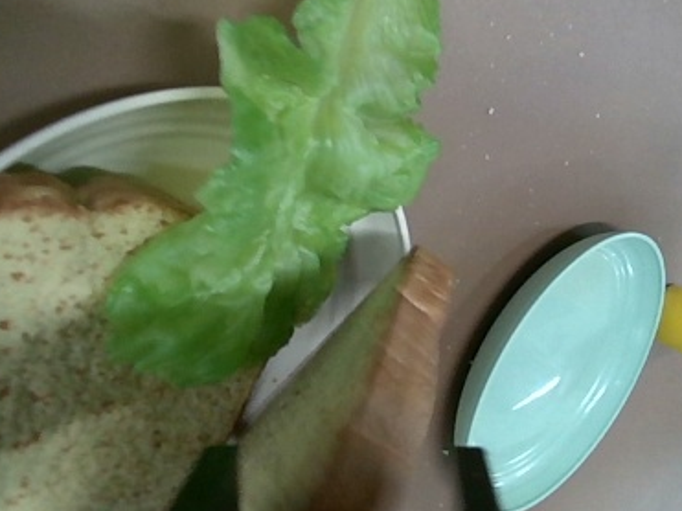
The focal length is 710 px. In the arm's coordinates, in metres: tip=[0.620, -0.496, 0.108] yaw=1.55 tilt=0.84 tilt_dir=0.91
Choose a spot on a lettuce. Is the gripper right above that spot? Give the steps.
Lettuce: at (206, 302)
Spot straight below the gripper: (292, 429)
Error right in the picture ≈ 0.008 m, after correcting for the viewing angle (in raw pixels, the point is left of the landing spot)
Error up in the picture ≈ 0.004 m
Picture right, in the arm's axes = (cos(yaw), sin(yaw)) = (cos(1.55), sin(1.55)) = (0.021, 1.000)
Picture up, in the arm's axes = (-sin(yaw), cos(yaw)) = (-1.000, 0.021)
Move = error right × picture right + error up × picture up = 0.008 × (0.021, 1.000) + 0.004 × (-1.000, 0.021) = (-0.004, 0.008) m
Target = tip + move = (0.620, -0.496) + (-0.004, 0.008) = (0.616, -0.488) m
Distance to move = √((-0.004)² + 0.008²) = 0.009 m
Lined up (within 0.02 m)? 0.009 < 0.02, so yes
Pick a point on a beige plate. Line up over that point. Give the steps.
Beige plate: at (166, 136)
Spot straight below the gripper: (292, 429)
Error right in the picture ≈ 0.016 m, after correcting for the viewing angle (in raw pixels, the point is left of the landing spot)
Error up in the picture ≈ 0.047 m
Picture right, in the arm's axes = (cos(yaw), sin(yaw)) = (cos(1.55), sin(1.55)) = (0.021, 1.000)
Picture up, in the arm's axes = (-sin(yaw), cos(yaw)) = (-1.000, 0.021)
Move = error right × picture right + error up × picture up = 0.016 × (0.021, 1.000) + 0.047 × (-1.000, 0.021) = (-0.047, 0.017) m
Target = tip + move = (0.620, -0.496) + (-0.047, 0.017) = (0.573, -0.479) m
Distance to move = √((-0.047)² + 0.017²) = 0.050 m
Already lined up (within 0.02 m)? 0.050 ≥ 0.02, so no
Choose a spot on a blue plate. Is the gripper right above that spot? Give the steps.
Blue plate: at (565, 348)
Spot straight below the gripper: (292, 429)
Error right in the picture ≈ 0.262 m
Error up in the picture ≈ -0.193 m, after correcting for the viewing angle (in raw pixels, the point is above the landing spot)
Picture right, in the arm's axes = (cos(yaw), sin(yaw)) = (cos(1.55), sin(1.55)) = (0.021, 1.000)
Picture up, in the arm's axes = (-sin(yaw), cos(yaw)) = (-1.000, 0.021)
Move = error right × picture right + error up × picture up = 0.262 × (0.021, 1.000) + (-0.193) × (-1.000, 0.021) = (0.199, 0.258) m
Target = tip + move = (0.620, -0.496) + (0.199, 0.258) = (0.819, -0.238) m
Distance to move = √(0.199² + 0.258²) = 0.326 m
Lined up (within 0.02 m)? 0.326 ≥ 0.02, so no
